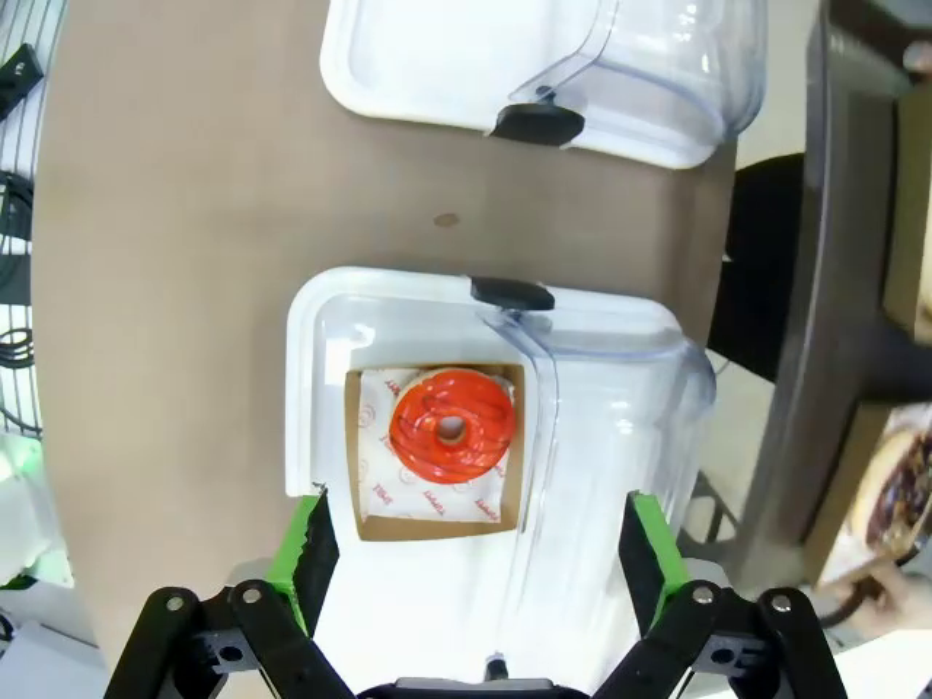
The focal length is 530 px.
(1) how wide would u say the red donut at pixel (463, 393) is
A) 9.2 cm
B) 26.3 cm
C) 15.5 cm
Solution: A
